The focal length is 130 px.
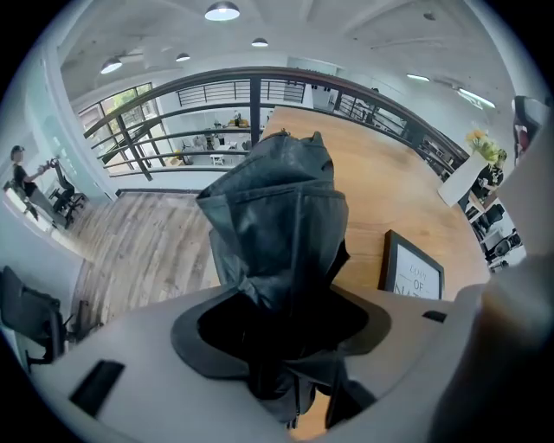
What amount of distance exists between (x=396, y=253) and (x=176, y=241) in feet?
4.101

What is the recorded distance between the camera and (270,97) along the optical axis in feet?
14.415

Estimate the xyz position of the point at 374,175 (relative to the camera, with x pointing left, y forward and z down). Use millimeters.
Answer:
(-233, 274, -108)

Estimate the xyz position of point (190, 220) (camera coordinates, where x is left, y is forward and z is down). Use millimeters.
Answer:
(772, 1008, 12)

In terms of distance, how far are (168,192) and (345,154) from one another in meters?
1.584

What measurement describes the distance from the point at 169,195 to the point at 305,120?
56.62 inches

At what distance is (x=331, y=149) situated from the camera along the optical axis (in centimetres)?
31.6

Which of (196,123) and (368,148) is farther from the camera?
(196,123)

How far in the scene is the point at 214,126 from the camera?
241.50 inches

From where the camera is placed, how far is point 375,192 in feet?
0.768

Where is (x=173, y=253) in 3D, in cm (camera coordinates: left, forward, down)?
(82.7, 83.7, 26.7)

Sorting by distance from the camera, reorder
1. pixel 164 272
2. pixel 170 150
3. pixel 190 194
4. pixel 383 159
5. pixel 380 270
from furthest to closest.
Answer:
pixel 170 150 > pixel 190 194 > pixel 164 272 > pixel 383 159 > pixel 380 270

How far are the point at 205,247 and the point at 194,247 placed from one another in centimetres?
9.2

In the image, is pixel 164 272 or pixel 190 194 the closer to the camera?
pixel 164 272

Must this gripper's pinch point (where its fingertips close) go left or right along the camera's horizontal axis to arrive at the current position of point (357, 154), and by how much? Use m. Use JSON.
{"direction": "right", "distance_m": 0.217}

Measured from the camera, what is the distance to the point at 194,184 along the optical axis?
1.136 metres

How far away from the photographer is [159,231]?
0.899 meters

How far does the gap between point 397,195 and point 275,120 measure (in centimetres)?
44.7

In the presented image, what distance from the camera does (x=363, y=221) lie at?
18.4 centimetres

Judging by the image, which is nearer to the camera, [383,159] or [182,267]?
[383,159]

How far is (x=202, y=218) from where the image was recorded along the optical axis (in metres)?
1.028

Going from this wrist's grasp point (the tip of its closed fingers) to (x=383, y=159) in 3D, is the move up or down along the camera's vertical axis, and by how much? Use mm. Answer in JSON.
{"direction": "up", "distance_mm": 252}

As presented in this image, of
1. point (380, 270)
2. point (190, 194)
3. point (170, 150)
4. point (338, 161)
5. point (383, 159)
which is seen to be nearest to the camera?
point (380, 270)

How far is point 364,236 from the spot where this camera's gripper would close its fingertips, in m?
0.132

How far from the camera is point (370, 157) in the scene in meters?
0.332

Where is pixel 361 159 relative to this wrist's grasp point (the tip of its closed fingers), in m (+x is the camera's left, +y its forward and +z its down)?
(-0.218, 0.202, -0.219)

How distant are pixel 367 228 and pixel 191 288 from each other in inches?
40.80
